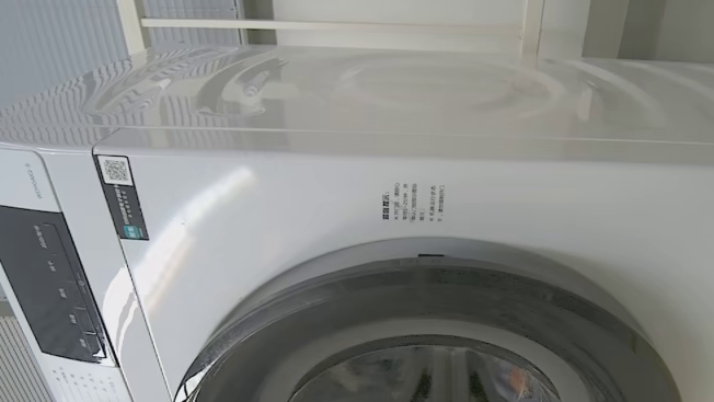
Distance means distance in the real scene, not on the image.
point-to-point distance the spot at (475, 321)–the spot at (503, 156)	11.8cm
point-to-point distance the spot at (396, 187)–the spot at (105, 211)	21.4cm
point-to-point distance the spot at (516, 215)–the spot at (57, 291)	37.1cm
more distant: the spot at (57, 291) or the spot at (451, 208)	The spot at (57, 291)
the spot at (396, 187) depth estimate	38.2cm
